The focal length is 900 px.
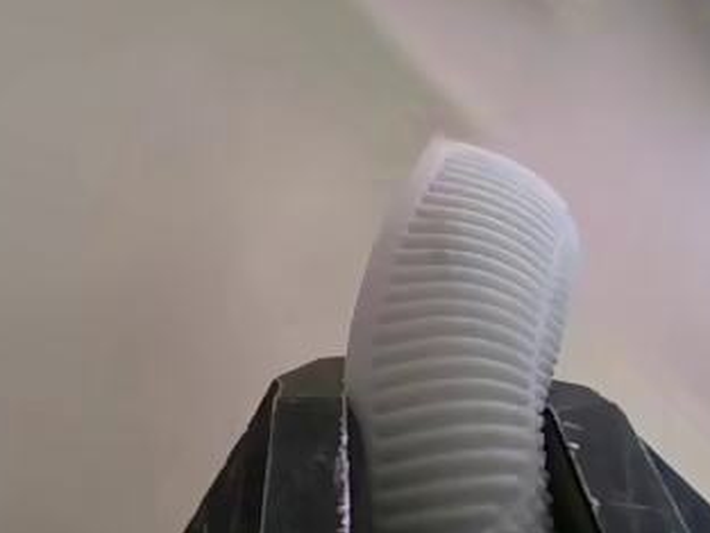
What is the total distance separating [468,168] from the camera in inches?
3.51

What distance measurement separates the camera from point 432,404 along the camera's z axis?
0.073 m

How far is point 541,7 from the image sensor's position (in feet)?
0.694

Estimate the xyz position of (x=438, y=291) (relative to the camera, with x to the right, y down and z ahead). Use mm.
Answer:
(7, 2, 79)

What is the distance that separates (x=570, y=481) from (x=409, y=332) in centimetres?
1.9

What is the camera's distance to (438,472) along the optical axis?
0.070 metres

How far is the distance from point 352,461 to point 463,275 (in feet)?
0.065

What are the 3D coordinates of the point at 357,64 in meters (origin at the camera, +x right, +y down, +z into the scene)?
(0.000, -0.035, 0.162)

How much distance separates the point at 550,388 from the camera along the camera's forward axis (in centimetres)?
8.1

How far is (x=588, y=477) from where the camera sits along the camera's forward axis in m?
0.068

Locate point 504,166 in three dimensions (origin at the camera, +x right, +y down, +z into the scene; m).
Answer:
(0.015, -0.010, 0.091)

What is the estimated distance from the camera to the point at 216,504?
0.070 meters

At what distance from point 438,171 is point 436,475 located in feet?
0.104

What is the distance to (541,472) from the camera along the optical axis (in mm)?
72

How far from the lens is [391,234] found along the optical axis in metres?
0.085
